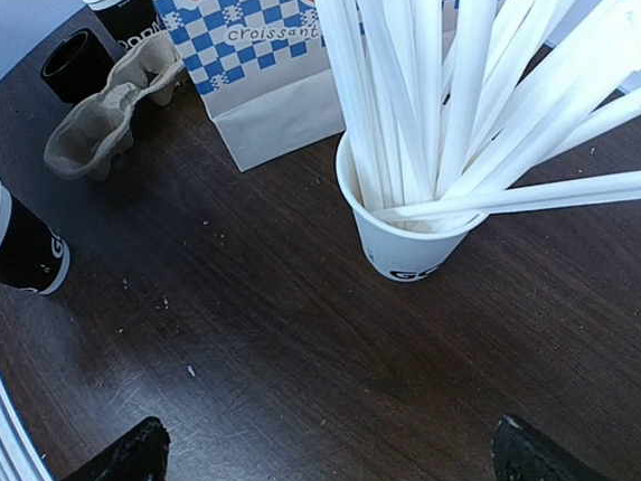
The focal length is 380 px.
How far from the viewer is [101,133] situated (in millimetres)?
376

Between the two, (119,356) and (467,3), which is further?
(119,356)

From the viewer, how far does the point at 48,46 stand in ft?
1.732

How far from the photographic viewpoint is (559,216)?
11.03 inches

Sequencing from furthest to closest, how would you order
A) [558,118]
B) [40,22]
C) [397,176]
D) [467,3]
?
[40,22], [397,176], [558,118], [467,3]

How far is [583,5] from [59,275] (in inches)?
25.14

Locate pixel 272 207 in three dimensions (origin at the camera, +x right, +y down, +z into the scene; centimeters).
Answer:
(-4.0, -2.7, 31.5)

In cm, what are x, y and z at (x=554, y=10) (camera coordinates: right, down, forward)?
(9.5, -9.5, 11.5)

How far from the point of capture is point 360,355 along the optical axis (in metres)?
0.259

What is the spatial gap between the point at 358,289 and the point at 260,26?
0.639ft

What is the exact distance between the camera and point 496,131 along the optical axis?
157 millimetres

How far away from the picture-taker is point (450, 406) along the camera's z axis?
236 millimetres

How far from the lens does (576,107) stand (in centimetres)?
10.8

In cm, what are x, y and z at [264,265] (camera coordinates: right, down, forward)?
(-4.4, 2.0, 29.5)

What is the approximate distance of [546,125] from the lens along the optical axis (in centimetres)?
12.3

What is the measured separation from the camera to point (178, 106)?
38.3 centimetres

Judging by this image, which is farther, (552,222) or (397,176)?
(552,222)

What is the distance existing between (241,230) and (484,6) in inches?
10.01

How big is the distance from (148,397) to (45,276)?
153mm

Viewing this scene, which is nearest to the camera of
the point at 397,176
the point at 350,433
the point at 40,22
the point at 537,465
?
the point at 537,465

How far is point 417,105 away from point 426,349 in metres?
0.169

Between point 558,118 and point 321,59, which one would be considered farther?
point 321,59

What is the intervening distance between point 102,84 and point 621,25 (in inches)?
20.36
